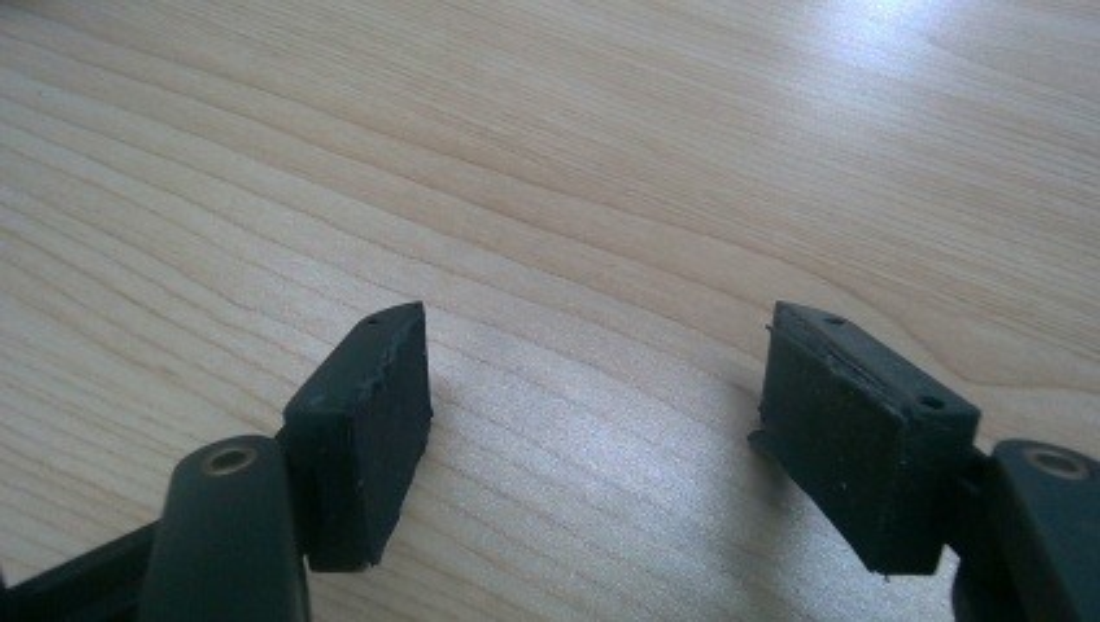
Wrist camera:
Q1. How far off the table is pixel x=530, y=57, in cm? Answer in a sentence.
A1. It's 0.0 centimetres up.

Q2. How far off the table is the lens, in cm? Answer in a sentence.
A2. It's 10.3 centimetres up.

